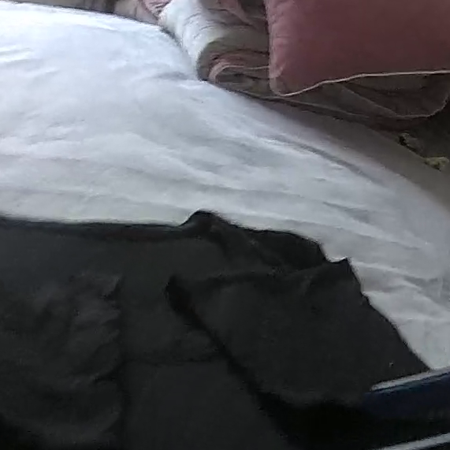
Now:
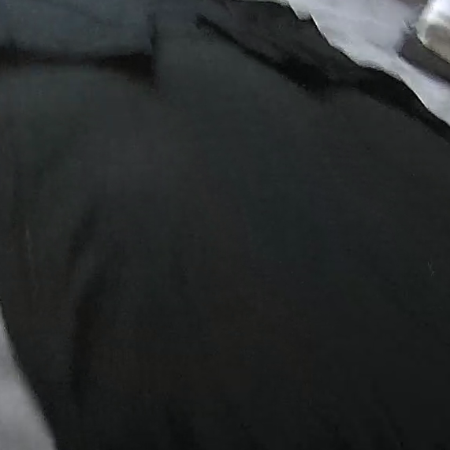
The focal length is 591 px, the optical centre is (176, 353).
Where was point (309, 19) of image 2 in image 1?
[344, 262]
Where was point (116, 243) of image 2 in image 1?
out of view
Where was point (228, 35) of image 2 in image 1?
[240, 343]
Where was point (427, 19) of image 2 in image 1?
out of view
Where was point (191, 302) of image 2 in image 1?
out of view
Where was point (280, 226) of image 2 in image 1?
out of view
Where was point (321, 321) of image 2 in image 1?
out of view
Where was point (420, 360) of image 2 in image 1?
out of view
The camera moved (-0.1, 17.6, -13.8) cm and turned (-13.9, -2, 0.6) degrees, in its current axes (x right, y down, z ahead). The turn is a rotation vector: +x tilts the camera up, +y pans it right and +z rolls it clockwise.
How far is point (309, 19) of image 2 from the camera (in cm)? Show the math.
Same point in image 1: (344, 262)
Lens distortion: too large to triangulate
Depth ≈ 50.5 cm
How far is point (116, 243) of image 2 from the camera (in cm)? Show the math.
Same point in image 1: out of view, so can't triangulate
Depth ≈ 22.9 cm
